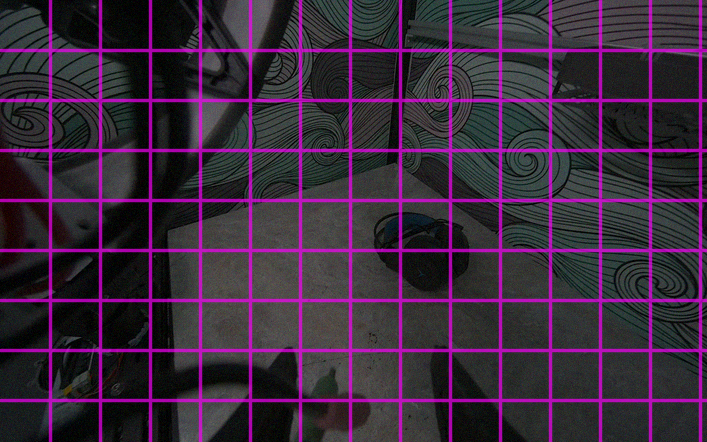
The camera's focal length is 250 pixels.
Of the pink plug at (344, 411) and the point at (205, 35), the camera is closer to the pink plug at (344, 411).
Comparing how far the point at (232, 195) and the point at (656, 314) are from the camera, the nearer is the point at (656, 314).
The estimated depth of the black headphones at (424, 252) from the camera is 45.9 centimetres.
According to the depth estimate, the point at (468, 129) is 66.9 centimetres from the camera.
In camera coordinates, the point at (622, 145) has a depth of 42.8 centimetres.
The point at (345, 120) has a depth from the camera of 78.6 centimetres.
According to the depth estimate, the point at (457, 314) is 47.3 centimetres from the camera.
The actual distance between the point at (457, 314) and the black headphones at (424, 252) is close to 13.0 centimetres.
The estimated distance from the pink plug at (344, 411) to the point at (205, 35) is 16.4 centimetres.
